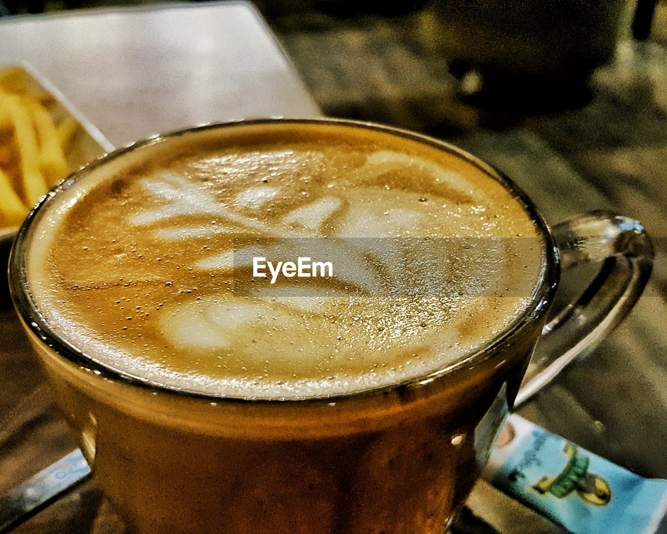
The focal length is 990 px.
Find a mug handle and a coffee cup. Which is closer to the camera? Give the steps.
Mug handle: pixel (597, 297), depth ~ 20.5 cm
Coffee cup: pixel (299, 329), depth ~ 15.9 cm
Comparison: 15.9 < 20.5
Closer to the camera: coffee cup
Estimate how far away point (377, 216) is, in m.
0.188
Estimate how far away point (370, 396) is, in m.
0.141
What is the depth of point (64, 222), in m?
0.184
